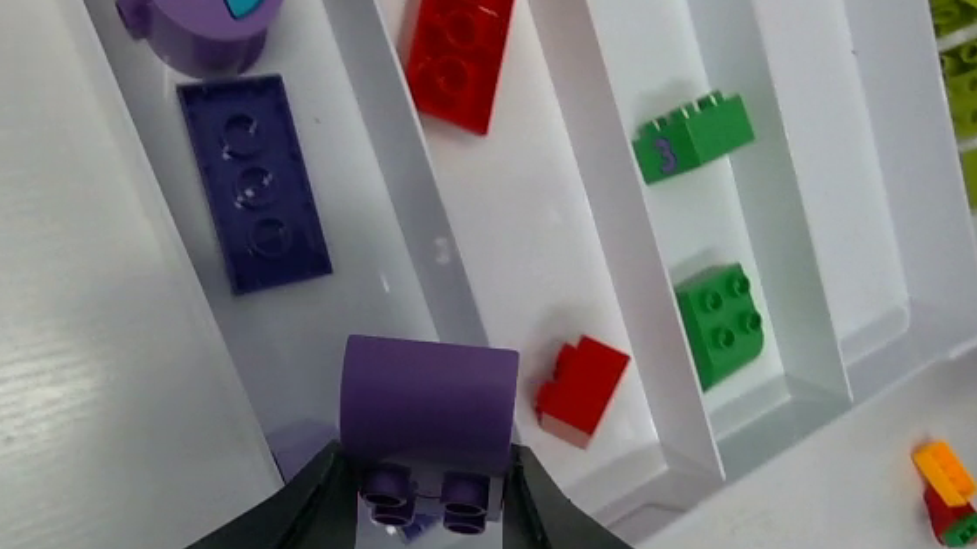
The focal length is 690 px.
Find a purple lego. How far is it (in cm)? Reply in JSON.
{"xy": [238, 117], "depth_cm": 20.8}
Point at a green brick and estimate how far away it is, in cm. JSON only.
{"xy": [723, 321], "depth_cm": 27.9}
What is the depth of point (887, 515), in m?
0.363
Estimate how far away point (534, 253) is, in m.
0.263
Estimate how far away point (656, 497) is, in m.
0.270
